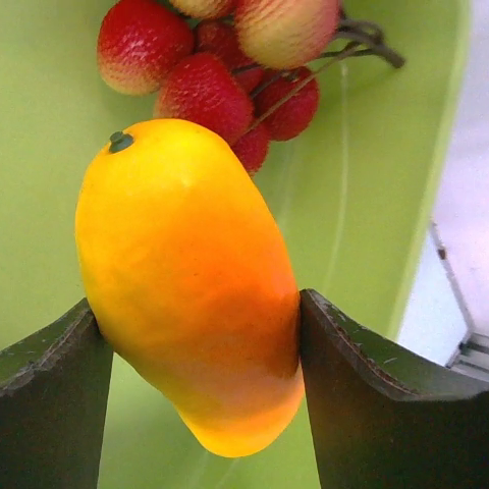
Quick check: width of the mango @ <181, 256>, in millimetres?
55
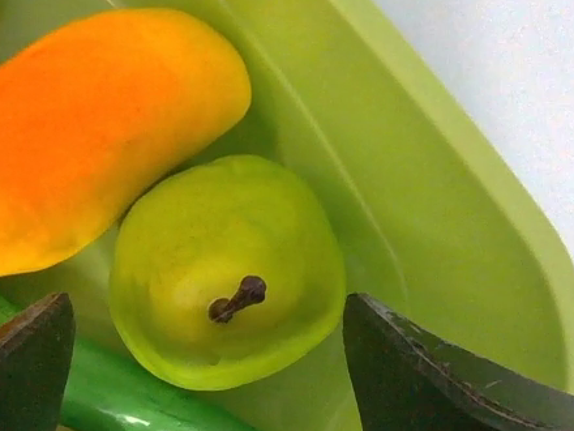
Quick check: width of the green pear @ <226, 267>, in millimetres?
69
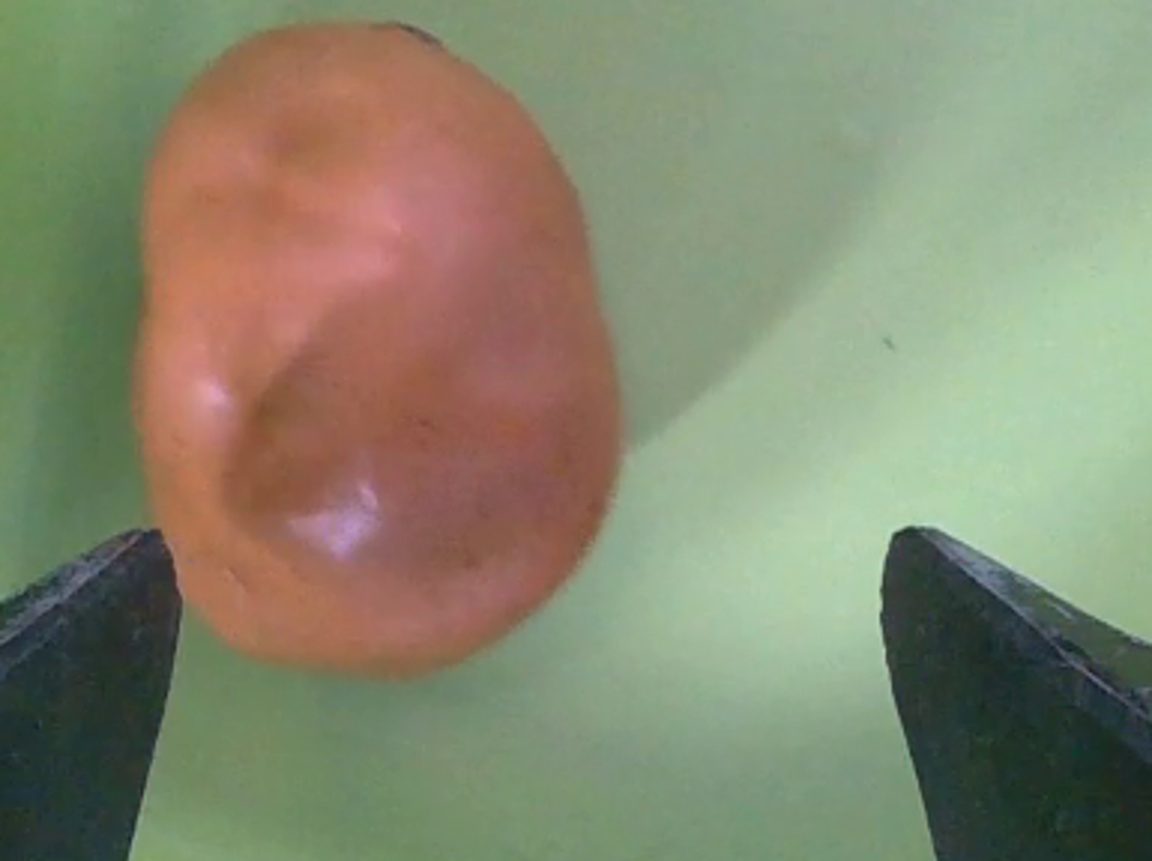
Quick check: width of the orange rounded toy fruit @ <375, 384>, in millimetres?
61
